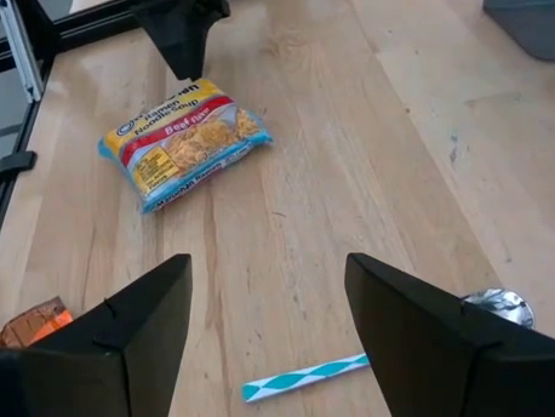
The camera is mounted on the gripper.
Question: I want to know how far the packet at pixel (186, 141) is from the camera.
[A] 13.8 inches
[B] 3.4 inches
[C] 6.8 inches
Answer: [A] 13.8 inches

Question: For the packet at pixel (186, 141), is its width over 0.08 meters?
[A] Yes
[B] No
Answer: [A] Yes

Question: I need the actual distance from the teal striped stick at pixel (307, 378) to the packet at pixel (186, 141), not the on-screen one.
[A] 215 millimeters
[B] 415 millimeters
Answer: [A] 215 millimeters

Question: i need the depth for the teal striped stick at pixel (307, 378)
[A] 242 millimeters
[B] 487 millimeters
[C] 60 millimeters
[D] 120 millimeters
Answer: [A] 242 millimeters

